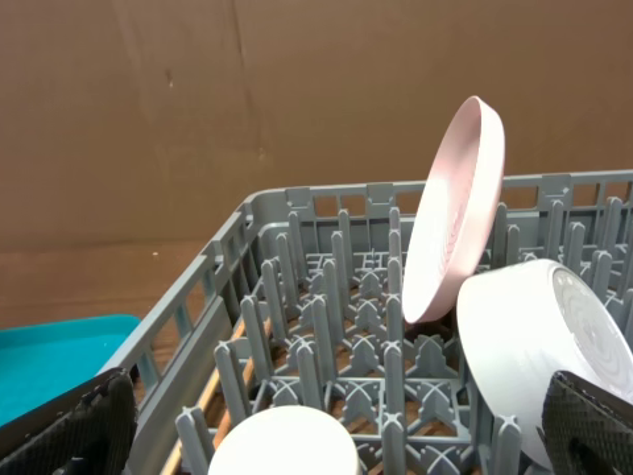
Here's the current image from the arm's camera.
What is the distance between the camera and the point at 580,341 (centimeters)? 19.7
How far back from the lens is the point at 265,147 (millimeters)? 588
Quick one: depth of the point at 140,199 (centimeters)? 64.2
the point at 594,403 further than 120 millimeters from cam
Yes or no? no
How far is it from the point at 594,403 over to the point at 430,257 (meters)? 0.313
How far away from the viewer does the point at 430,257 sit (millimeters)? 383
